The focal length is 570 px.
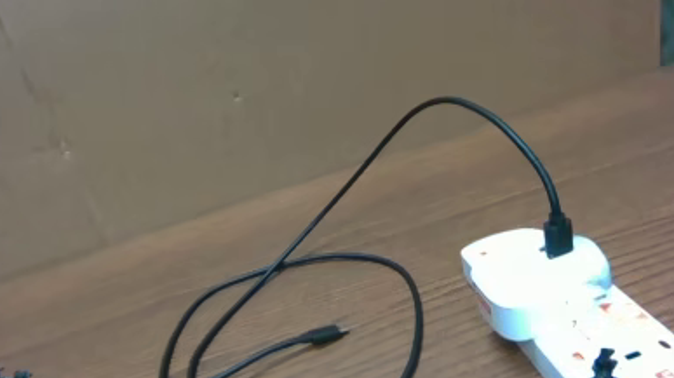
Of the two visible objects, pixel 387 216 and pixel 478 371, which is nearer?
pixel 478 371

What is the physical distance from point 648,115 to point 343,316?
1.210 feet

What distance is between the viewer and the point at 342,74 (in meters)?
0.601

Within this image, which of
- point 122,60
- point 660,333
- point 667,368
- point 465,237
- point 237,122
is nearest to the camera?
point 667,368

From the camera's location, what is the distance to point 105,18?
53.9 cm

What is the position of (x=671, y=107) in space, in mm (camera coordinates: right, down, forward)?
(323, -79, 565)

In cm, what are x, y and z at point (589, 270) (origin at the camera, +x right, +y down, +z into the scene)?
(13.2, 4.3, 30.3)

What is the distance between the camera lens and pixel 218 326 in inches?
16.84

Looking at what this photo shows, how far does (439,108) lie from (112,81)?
34.9 centimetres

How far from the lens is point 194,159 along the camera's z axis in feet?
1.990

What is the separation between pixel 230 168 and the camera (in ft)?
2.027

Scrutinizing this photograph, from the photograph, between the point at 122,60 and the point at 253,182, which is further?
the point at 253,182

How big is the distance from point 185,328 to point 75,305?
0.488 ft

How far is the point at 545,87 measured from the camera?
0.649 meters

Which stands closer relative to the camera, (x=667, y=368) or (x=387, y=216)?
(x=667, y=368)

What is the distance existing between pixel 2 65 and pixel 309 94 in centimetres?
30.8

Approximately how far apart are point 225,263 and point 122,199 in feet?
0.568

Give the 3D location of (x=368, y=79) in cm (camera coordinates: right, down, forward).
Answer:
(3.2, -11.7, 60.8)

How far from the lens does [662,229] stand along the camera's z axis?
40.2 cm

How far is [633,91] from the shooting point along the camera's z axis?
2.044ft

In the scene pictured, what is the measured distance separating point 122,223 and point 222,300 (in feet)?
0.724

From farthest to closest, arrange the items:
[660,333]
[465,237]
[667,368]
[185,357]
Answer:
[465,237], [185,357], [660,333], [667,368]

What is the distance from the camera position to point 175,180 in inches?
24.09
